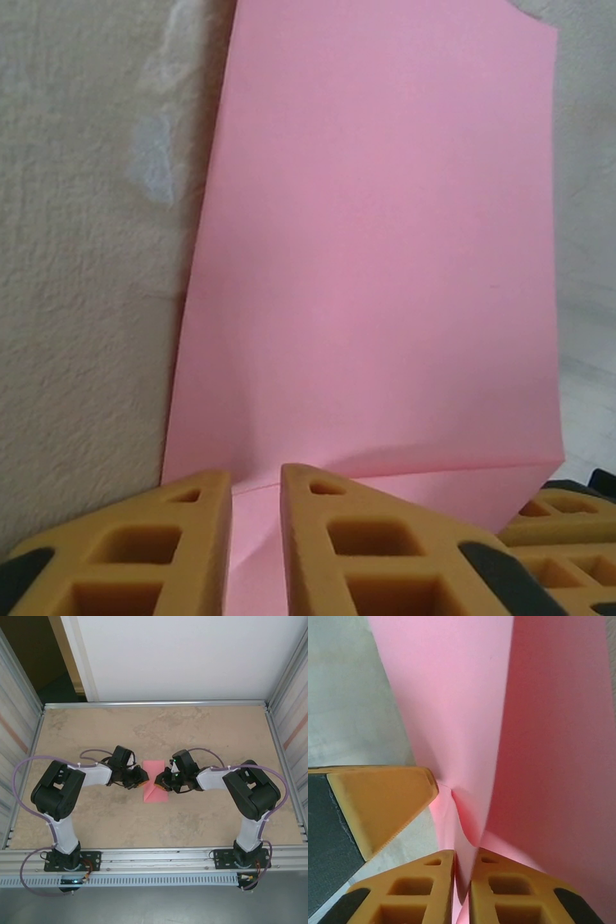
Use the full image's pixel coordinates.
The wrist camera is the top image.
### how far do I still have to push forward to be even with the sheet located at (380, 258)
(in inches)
1.2

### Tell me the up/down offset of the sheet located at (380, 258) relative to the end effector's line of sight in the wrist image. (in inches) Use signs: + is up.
1.3

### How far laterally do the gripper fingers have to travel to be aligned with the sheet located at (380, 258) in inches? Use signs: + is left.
-1.1

